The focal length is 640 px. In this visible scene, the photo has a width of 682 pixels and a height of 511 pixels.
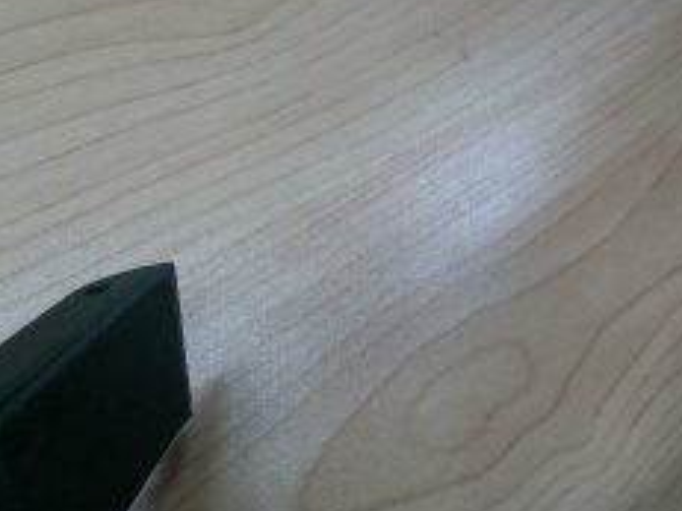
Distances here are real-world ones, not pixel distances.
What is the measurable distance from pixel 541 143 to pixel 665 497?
72mm

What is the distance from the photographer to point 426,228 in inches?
4.71

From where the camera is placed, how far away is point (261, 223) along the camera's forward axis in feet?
0.397

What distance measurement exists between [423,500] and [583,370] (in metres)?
0.035

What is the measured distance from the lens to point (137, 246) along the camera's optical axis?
0.119m

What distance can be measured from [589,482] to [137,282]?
7.2 centimetres

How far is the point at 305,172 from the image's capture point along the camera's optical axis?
0.127 m

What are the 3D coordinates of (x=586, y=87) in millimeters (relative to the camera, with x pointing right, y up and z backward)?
(55, 38, -138)

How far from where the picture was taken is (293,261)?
117 millimetres

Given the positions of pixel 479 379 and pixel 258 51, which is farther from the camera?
pixel 258 51

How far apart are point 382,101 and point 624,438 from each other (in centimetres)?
8.1

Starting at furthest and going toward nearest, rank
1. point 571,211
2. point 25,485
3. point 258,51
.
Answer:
point 258,51 > point 571,211 > point 25,485

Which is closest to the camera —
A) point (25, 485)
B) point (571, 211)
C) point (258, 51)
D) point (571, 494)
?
point (25, 485)

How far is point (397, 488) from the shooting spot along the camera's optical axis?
0.096 metres

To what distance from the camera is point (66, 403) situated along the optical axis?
0.067 metres

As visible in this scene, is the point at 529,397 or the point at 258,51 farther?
the point at 258,51

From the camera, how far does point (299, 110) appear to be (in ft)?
0.441

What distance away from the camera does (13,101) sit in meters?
0.136

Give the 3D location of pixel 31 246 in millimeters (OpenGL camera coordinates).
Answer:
(-53, 1, -119)

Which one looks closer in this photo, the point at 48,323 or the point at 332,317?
the point at 48,323

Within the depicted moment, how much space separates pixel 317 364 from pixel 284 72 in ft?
0.218

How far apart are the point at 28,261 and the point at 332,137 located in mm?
59

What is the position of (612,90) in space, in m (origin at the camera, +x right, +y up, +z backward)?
(0.061, 0.037, -0.137)
